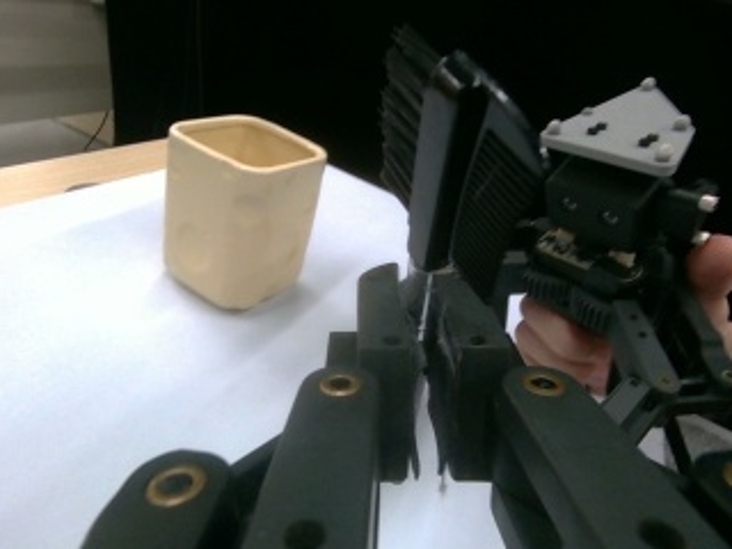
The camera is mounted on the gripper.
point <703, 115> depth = 85.2 cm
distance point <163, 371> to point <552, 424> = 26.4 cm
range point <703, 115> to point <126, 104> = 129.7 cm
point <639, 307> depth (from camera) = 20.8 cm
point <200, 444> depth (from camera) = 25.1 cm
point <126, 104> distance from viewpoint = 129.2 cm
